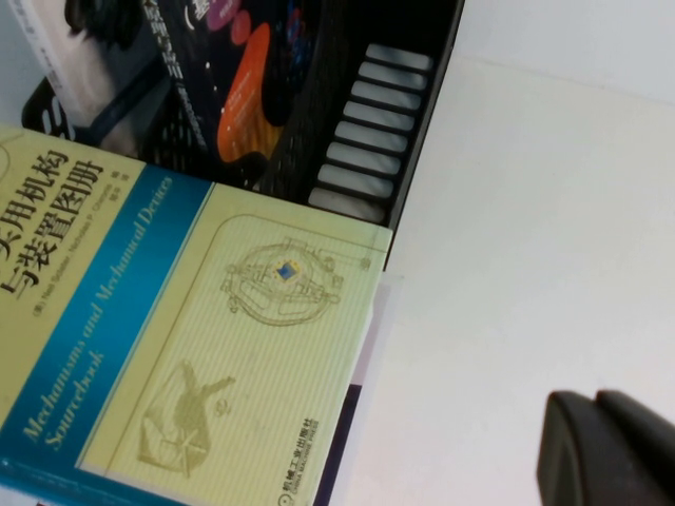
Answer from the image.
What distance separates point column 58, row 365 from the camera?
roughly 32.9 centimeters
What distance separates point column 247, row 214 from the camera?
roughly 37.4 centimeters
What distance separates point column 613, row 431 from the camera?
roughly 9.8 centimeters
What distance separates point column 126, row 318 from the camera?
roughly 34.2 centimeters
